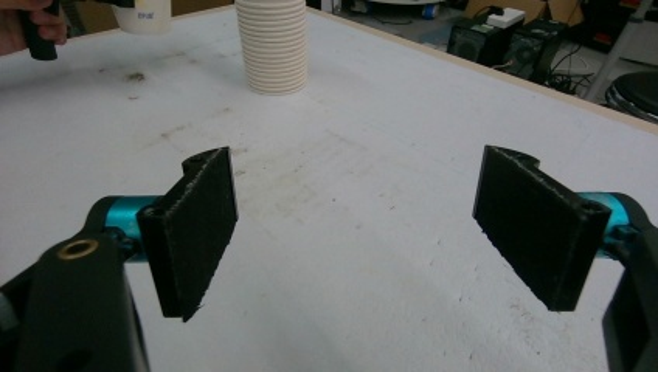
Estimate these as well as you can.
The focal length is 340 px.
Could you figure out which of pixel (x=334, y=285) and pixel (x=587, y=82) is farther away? pixel (x=587, y=82)
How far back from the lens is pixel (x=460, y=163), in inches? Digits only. 11.6
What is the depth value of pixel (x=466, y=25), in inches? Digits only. 58.1
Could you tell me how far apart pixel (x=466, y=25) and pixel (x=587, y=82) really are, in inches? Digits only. 31.9
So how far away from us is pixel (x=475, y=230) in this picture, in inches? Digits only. 9.5
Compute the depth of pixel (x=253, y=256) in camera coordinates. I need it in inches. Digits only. 8.6
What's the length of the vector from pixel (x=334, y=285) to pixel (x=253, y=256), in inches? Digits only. 2.2
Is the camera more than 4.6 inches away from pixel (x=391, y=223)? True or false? true
